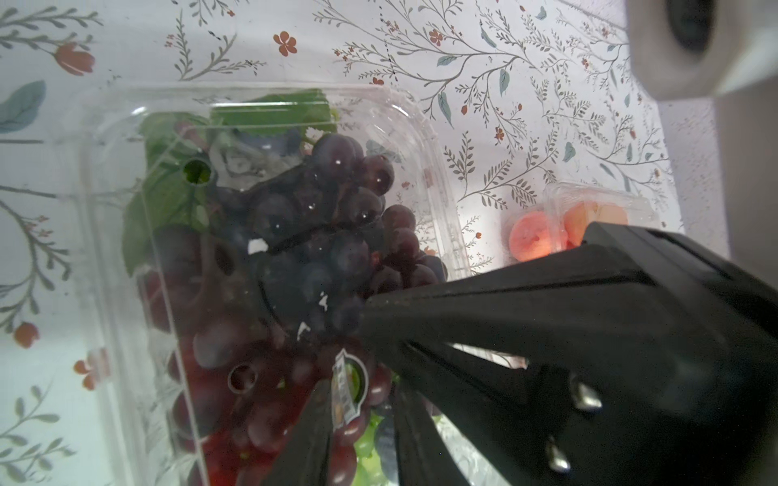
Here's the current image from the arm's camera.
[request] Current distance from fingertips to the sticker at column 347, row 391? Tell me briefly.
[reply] Roughly 9 mm.
